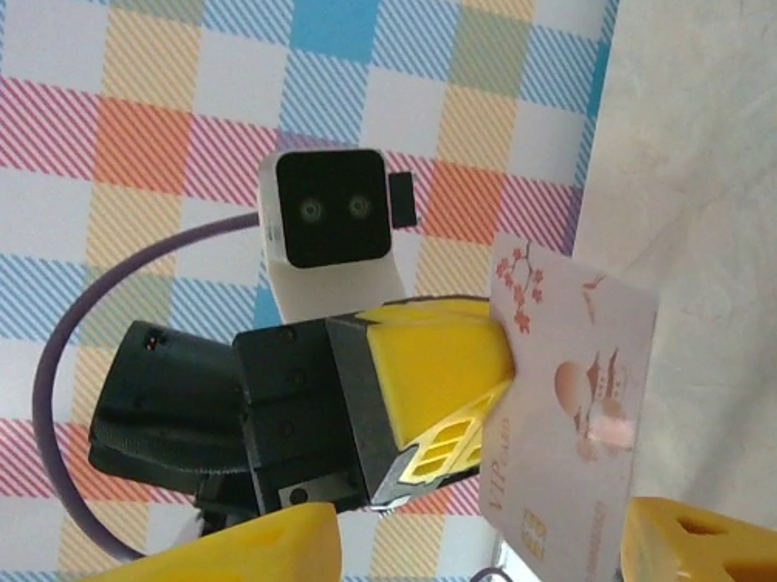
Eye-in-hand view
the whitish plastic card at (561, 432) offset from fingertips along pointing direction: 1.7 in
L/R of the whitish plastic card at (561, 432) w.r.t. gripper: right
